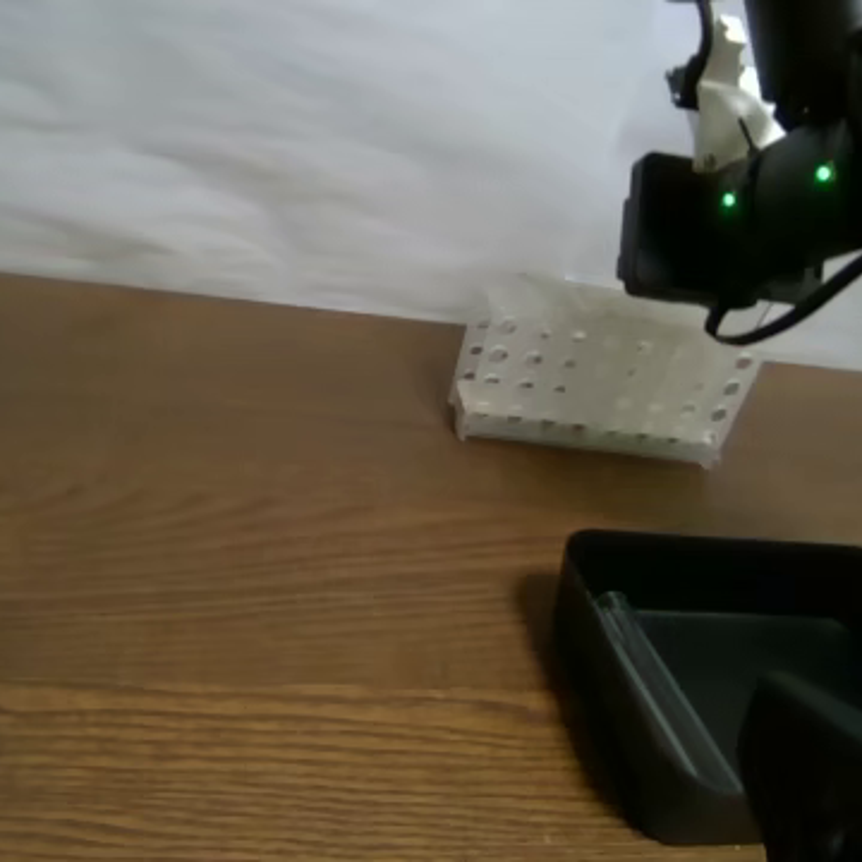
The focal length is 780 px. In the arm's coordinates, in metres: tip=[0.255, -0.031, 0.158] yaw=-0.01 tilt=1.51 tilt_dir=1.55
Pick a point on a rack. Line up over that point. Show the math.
Rack: pixel (602, 401)
Spot straight below the gripper: below the picture
Error right in the picture: about 0.165 m
Error up in the picture: about 0.374 m
Picture right, in the arm's axes = (cos(yaw), sin(yaw)) = (cos(-0.01), sin(-0.01)) = (1.000, -0.010)
Picture up, in the arm's axes = (-sin(yaw), cos(yaw)) = (0.010, 1.000)
Move = error right * picture right + error up * picture up = 0.165 * (1.000, -0.010) + 0.374 * (0.010, 1.000) = (0.169, 0.372) m
Target = tip + move = (0.255, -0.031) + (0.169, 0.372) = (0.424, 0.341) m
Distance to move = sqrt(0.169^2 + 0.372^2) = 0.409 m
Lined up before the move (within 0.02 m)? 0.409 >= 0.02, so no
